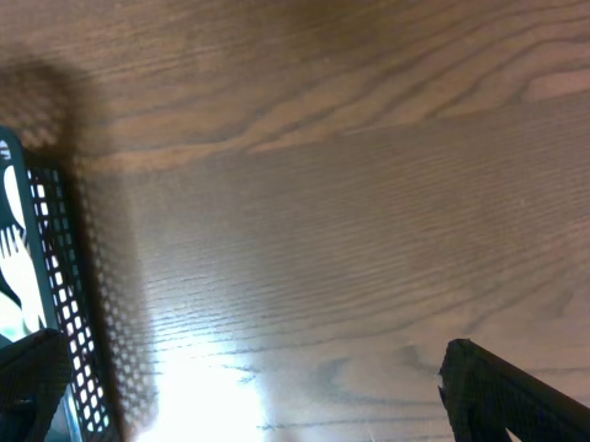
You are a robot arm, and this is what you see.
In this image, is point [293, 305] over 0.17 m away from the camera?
yes
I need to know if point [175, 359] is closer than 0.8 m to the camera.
yes
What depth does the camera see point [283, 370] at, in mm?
331
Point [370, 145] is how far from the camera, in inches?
12.8
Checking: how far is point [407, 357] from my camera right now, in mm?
340
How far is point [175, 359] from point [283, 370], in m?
0.090
